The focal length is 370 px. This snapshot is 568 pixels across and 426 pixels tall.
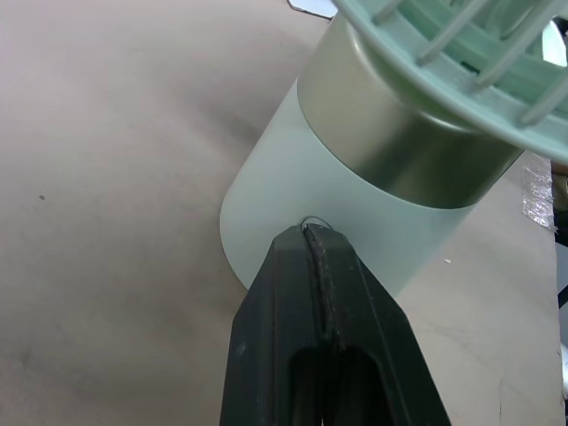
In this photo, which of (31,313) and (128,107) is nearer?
(31,313)

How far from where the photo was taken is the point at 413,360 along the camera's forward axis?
5.9cm

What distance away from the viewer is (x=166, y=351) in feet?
0.34

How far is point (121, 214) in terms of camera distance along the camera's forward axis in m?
0.12

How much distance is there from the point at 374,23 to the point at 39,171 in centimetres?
11.8

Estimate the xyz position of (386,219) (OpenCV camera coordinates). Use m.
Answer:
(0.027, 0.002, 0.095)

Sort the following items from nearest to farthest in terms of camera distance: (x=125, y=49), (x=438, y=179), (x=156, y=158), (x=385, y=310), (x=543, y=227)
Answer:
(x=385, y=310) → (x=438, y=179) → (x=156, y=158) → (x=125, y=49) → (x=543, y=227)

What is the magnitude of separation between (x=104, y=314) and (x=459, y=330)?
14.1 cm

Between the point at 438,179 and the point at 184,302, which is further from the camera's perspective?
the point at 184,302

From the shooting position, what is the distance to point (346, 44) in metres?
0.09

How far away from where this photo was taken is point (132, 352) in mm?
100

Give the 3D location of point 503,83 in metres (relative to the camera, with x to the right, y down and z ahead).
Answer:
(0.038, -0.023, 0.062)

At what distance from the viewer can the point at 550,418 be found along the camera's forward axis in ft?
0.49

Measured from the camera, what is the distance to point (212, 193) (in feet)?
0.48

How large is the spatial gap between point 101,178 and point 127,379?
71mm

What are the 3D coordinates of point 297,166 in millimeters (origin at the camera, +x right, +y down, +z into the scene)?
(4, -13, 99)

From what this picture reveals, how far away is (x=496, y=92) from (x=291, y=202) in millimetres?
56

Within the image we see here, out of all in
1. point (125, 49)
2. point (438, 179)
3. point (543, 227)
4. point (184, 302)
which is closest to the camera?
point (438, 179)

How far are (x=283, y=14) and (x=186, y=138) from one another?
0.19 m

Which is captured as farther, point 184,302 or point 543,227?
point 543,227

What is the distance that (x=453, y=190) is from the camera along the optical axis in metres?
0.09

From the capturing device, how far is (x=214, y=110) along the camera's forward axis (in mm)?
181
